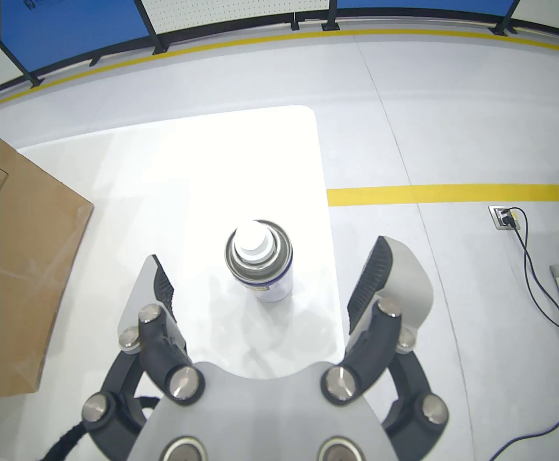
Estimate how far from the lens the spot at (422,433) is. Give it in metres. Approx. 0.057 meters.
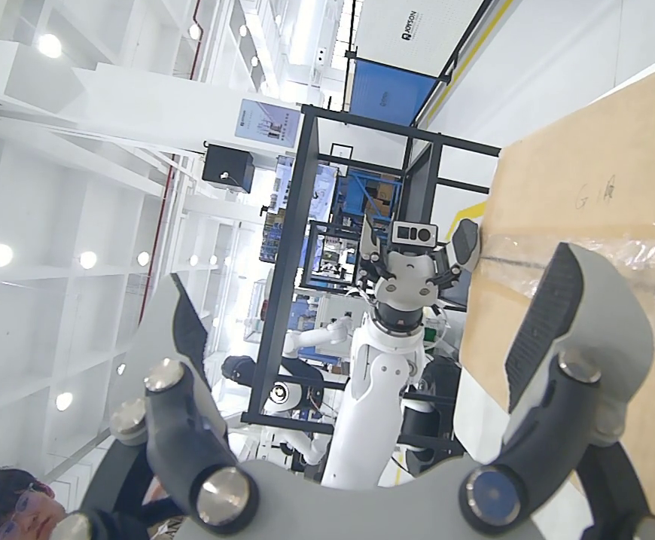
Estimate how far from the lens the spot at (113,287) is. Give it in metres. Approx. 4.473 meters.
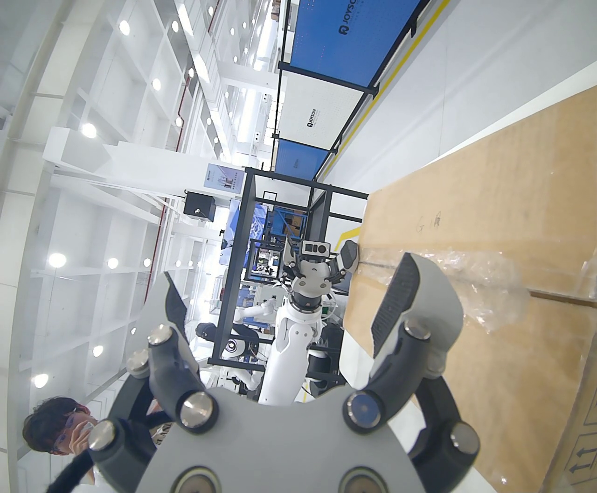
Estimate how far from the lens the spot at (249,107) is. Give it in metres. Approx. 5.449 meters.
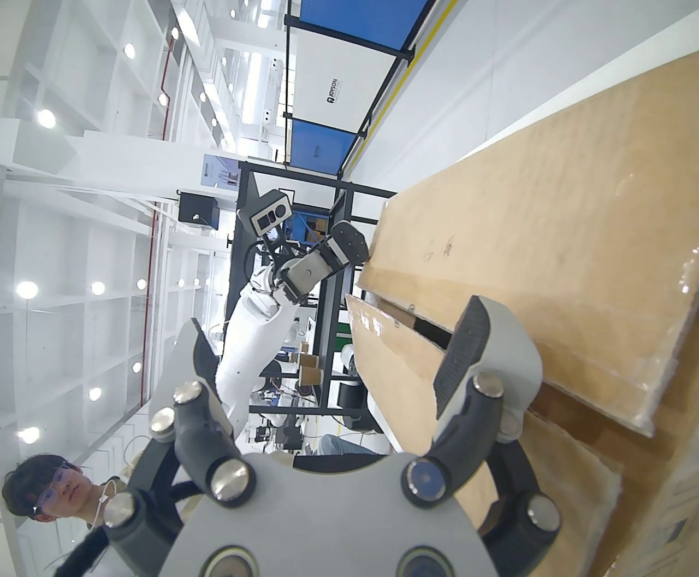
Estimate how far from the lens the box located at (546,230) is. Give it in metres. Approx. 0.112 meters.
